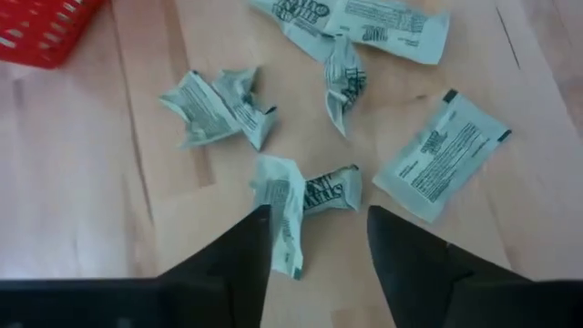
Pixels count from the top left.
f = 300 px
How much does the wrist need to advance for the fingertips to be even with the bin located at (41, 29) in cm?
roughly 9.0 centimeters
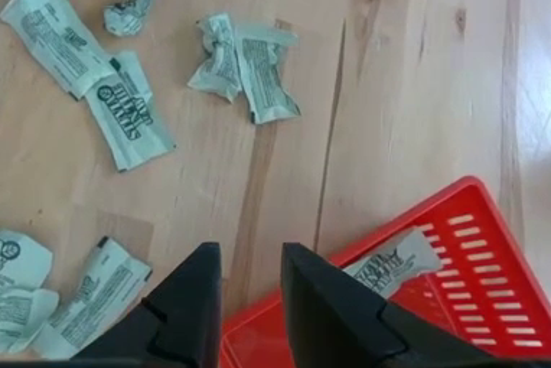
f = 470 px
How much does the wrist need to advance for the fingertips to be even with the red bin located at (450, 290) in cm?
roughly 12.8 centimeters
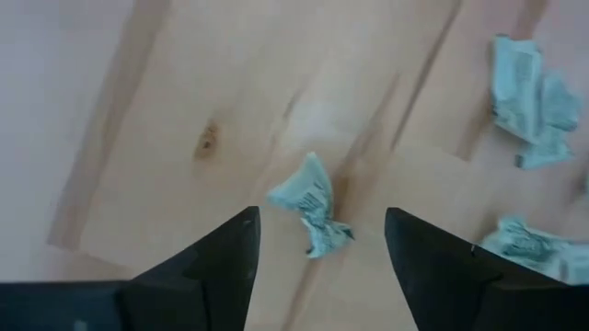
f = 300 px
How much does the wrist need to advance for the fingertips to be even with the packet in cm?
roughly 3.1 centimeters
